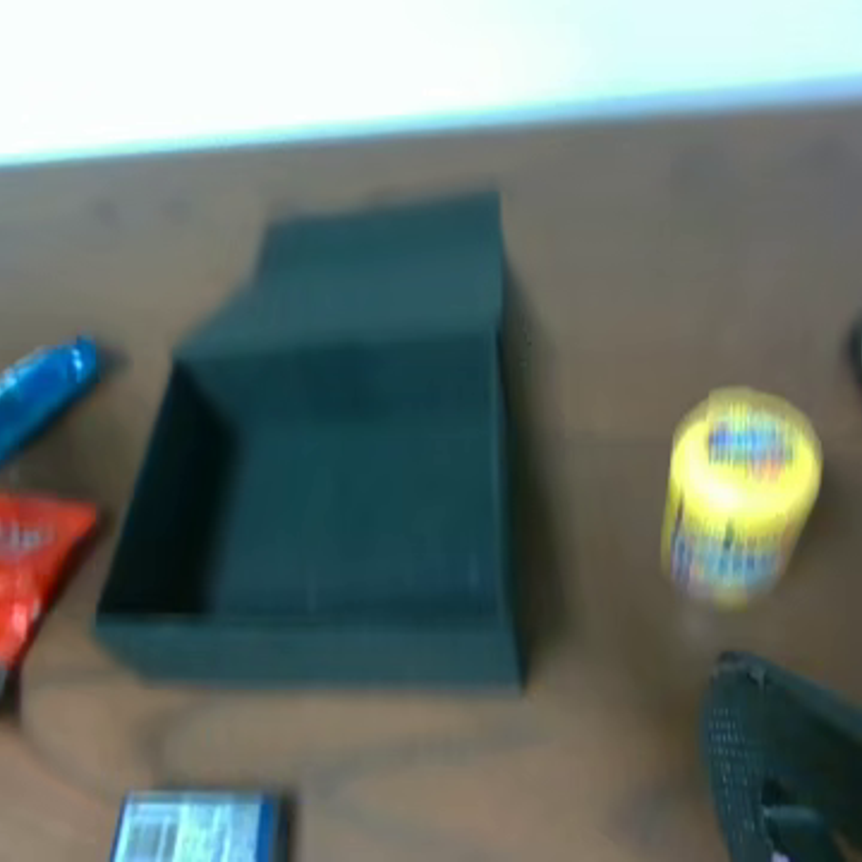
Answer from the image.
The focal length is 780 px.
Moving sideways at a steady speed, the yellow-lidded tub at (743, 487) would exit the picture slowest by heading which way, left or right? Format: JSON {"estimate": "left"}
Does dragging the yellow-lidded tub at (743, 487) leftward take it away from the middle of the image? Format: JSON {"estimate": "no"}
